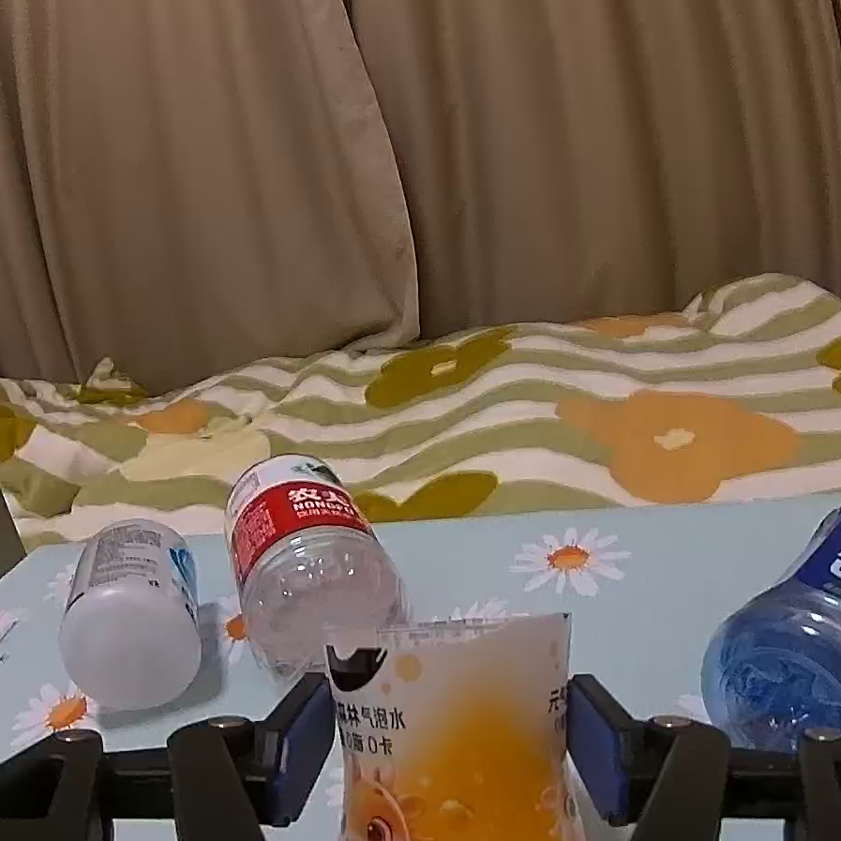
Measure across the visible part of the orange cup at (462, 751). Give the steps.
Physical size ≈ 4.1 cm
Endpoints: (344, 756), (566, 747)
Size in pixels = sqrt((566 - 344)^2 + (756 - 747)^2) = 222 px
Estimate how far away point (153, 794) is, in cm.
8.8
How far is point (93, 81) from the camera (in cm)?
118.3
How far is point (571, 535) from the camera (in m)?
0.331
